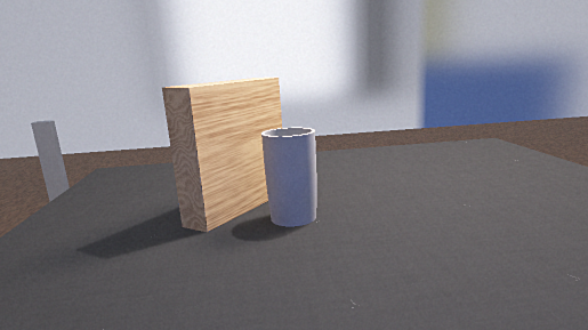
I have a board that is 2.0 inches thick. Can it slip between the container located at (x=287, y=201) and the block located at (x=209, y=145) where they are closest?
no
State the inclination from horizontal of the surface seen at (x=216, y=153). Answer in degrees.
90
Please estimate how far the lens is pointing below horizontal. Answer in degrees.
14
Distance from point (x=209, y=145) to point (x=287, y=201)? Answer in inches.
3.8
